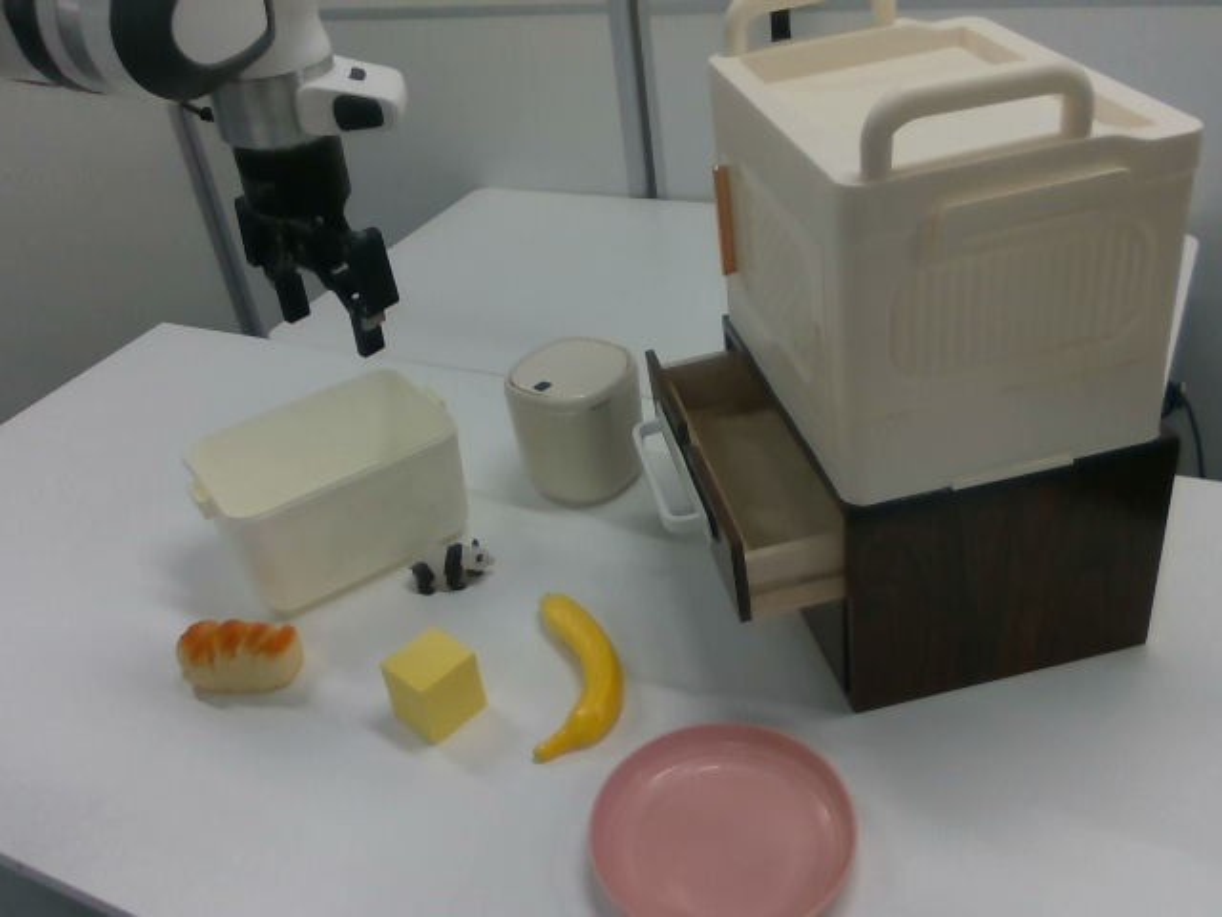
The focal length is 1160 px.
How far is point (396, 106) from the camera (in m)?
0.786
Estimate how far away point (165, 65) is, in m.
0.669
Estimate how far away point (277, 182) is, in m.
0.802
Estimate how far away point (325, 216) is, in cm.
82.6
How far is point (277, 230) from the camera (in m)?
0.871
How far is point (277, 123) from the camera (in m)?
0.772
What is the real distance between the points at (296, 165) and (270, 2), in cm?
11.0
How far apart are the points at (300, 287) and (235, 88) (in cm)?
20.2
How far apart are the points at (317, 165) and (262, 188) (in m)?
0.042
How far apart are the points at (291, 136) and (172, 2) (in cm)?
13.6
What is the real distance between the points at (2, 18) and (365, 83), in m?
0.218
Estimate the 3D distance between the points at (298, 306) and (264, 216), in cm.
12.3
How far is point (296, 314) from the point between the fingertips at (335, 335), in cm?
4.4
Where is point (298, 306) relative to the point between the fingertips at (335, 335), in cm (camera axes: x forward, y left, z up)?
1.8, 3.4, 2.5
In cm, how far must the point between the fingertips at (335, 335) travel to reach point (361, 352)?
4.8
